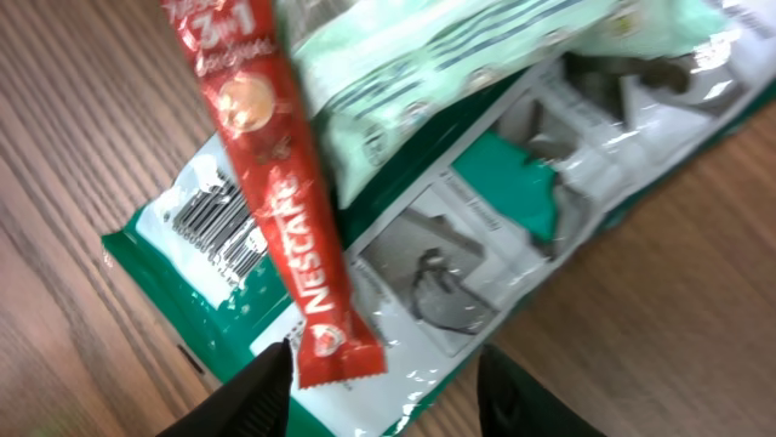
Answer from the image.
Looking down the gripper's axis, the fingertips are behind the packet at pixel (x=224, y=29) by 5.5 cm.
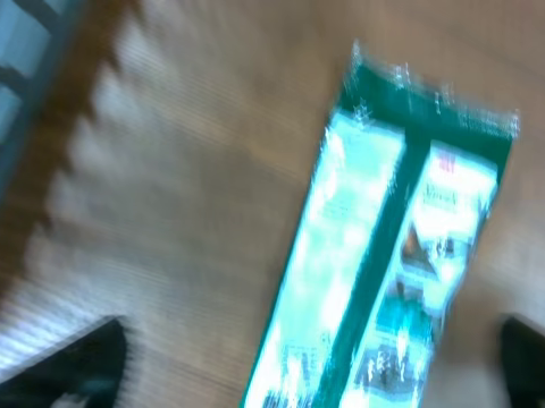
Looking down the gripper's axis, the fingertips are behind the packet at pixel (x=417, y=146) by 17.6 cm.
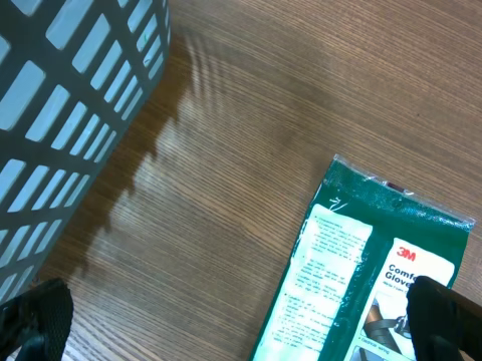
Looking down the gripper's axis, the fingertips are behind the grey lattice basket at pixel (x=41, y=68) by 5.7 cm.
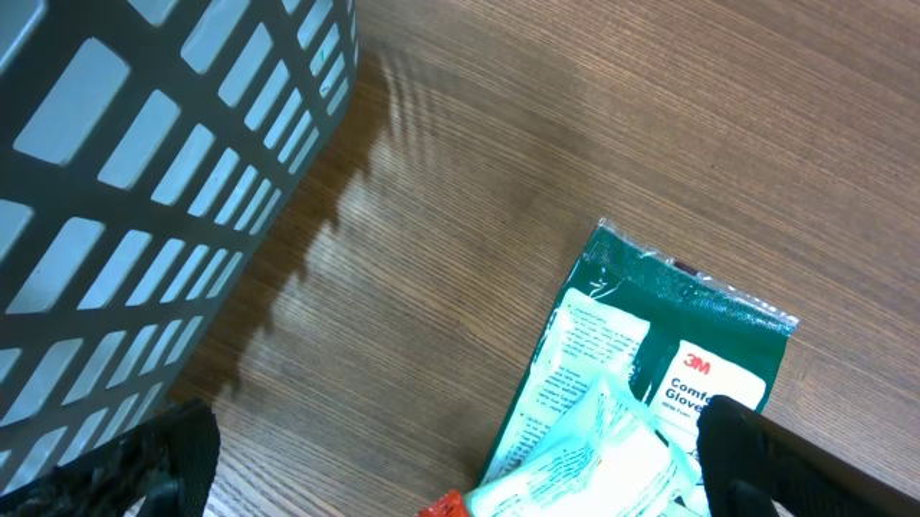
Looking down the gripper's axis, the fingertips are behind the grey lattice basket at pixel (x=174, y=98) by 5.5 cm.
